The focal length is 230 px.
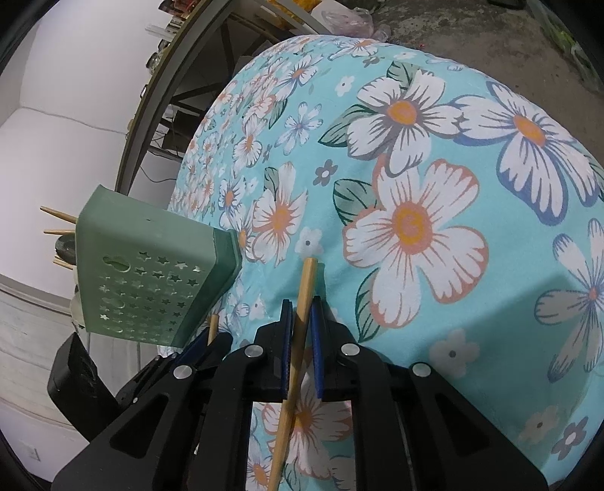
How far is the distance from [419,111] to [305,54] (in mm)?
190

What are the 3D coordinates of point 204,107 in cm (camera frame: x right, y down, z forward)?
(-78.8, -119.1, 156.7)

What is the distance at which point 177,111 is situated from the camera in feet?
4.710

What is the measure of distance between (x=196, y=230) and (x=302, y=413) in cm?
16.7

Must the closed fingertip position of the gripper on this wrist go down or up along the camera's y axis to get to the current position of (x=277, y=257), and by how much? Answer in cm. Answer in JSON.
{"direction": "up", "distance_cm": 3.2}

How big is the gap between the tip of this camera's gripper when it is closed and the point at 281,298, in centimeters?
1.6

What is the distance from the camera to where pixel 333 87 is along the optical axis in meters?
0.143

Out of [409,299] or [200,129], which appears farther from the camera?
[200,129]

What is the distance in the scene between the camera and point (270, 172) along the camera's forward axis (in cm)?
18.0

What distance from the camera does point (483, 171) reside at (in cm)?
6.5

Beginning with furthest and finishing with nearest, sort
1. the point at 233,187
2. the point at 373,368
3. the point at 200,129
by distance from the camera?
the point at 200,129 → the point at 233,187 → the point at 373,368

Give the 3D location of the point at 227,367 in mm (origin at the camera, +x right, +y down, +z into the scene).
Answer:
(-24, 40, 70)

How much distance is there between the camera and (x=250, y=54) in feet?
3.181

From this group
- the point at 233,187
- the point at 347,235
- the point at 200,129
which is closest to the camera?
the point at 347,235

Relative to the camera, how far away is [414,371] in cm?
6.3

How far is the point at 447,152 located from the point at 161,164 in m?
2.142

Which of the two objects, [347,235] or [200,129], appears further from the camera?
[200,129]

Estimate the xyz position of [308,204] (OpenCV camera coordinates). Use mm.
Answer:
(5, -27, 137)

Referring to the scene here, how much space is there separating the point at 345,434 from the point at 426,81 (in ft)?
0.599

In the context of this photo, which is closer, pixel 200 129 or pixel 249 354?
pixel 249 354

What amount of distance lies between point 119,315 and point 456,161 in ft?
0.969

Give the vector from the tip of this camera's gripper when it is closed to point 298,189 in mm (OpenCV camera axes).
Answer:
(-1, -75, 18)

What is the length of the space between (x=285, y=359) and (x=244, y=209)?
6.02 inches

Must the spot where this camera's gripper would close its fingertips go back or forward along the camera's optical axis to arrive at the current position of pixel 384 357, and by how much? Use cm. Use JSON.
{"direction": "back", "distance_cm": 4.8}

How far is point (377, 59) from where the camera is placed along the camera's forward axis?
116 millimetres

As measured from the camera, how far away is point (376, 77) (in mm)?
113

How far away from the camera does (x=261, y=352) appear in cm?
7.8
